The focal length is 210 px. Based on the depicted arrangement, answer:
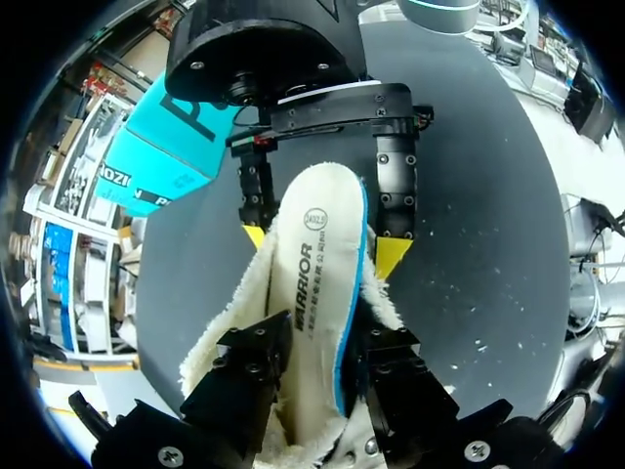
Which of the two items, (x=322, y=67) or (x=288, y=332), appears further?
(x=288, y=332)

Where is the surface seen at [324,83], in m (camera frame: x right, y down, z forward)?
(0.003, -0.077, 0.081)

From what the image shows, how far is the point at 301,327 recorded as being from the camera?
103 millimetres

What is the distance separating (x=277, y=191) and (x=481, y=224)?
182 mm

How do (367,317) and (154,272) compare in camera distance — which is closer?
(367,317)

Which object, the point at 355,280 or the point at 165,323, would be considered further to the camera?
the point at 165,323

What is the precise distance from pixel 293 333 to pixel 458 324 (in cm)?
11.3

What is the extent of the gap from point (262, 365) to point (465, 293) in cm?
13.5

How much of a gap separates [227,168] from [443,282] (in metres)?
0.27

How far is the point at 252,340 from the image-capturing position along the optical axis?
7.7 cm

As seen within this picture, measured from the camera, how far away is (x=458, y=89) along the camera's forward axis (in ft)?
0.48

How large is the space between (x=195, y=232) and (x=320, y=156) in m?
0.18

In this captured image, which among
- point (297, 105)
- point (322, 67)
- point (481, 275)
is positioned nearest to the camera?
point (322, 67)

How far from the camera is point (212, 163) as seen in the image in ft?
0.80

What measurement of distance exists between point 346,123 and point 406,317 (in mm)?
127

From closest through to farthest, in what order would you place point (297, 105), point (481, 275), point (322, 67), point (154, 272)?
point (322, 67) < point (297, 105) < point (481, 275) < point (154, 272)

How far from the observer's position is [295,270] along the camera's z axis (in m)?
0.11

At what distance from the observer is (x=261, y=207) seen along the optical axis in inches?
5.44

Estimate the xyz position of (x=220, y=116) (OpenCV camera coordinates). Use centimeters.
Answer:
(-15.0, -18.9, 24.8)

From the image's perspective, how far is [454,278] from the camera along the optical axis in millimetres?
122

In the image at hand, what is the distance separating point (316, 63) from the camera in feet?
0.21

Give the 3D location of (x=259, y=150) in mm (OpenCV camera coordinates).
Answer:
(-41, -62, 130)

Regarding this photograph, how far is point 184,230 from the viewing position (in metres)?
0.25
